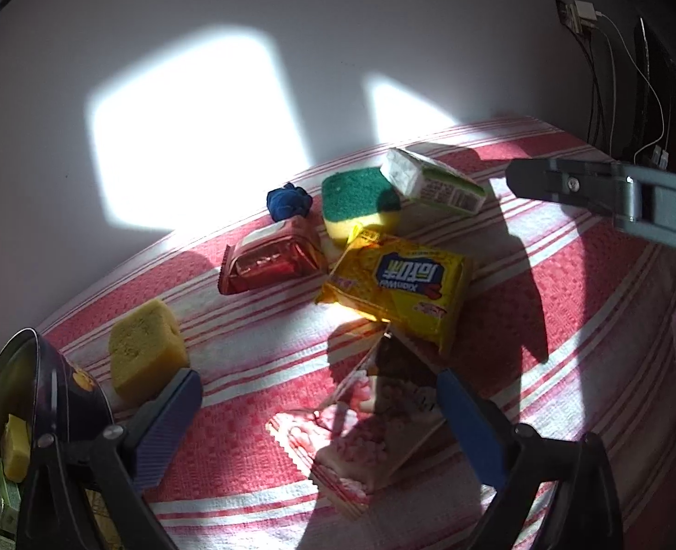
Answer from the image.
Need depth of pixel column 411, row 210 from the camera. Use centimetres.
About 21.2 cm.
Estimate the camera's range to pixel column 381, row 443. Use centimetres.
About 9.5 cm.
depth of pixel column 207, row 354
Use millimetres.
About 161 mm.
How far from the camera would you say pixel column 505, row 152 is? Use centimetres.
About 27.7 cm.
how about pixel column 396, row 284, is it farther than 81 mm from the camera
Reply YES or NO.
YES.
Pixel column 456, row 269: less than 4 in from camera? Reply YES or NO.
NO.
